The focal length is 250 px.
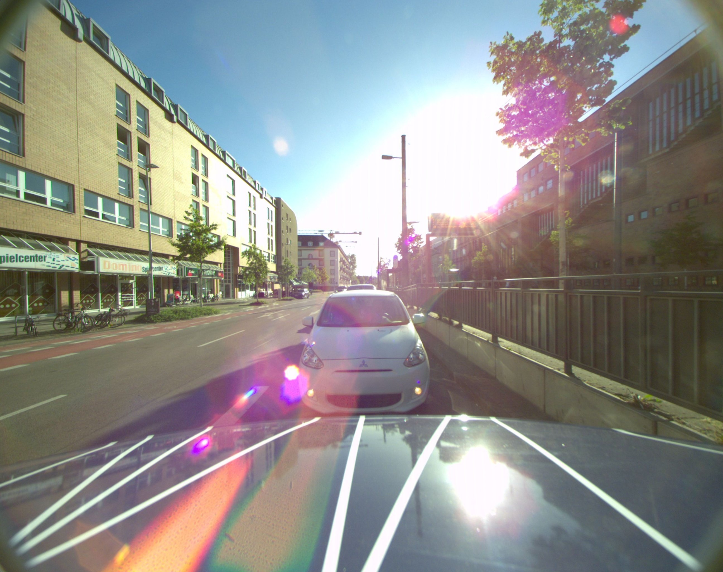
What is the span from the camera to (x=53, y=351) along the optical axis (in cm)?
793

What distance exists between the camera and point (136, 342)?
8958 mm

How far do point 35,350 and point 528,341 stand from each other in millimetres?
13394

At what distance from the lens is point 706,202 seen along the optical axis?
21.3m

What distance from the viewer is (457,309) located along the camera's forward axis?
215 inches

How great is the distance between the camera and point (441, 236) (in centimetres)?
853

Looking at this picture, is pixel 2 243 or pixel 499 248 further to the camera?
pixel 499 248

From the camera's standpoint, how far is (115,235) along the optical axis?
17.8m

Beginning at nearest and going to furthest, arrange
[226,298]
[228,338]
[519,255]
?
[228,338] < [226,298] < [519,255]

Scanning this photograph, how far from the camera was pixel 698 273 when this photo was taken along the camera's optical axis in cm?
2042

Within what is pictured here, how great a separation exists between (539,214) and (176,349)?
49.5m

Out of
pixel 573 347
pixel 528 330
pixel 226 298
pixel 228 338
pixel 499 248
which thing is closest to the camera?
pixel 573 347

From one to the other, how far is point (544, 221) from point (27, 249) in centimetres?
5406

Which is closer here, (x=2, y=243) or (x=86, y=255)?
(x=2, y=243)

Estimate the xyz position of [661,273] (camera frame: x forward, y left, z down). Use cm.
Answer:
(2305, -2710, -141)

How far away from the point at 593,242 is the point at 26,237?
48.1m

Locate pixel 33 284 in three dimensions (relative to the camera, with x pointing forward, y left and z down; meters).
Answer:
(14.16, 18.37, -0.27)

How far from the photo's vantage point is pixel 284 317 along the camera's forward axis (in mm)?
14743

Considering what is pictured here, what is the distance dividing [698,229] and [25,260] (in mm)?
44651

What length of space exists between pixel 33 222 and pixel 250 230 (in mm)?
26632

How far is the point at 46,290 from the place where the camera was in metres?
14.6

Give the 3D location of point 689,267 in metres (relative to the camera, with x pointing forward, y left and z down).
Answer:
(21.02, -27.05, -1.78)

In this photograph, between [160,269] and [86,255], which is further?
[160,269]
